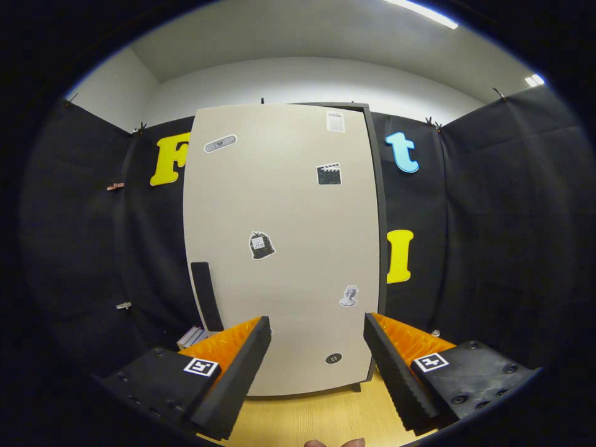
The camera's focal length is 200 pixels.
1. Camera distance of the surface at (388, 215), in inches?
approximately 38.4 in
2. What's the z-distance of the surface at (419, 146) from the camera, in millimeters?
approximately 995 mm
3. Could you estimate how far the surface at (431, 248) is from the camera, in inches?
approximately 38.5 in
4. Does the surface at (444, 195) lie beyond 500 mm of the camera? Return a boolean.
true
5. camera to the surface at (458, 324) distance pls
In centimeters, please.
approximately 75.7 cm
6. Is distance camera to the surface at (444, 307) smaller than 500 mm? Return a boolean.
false
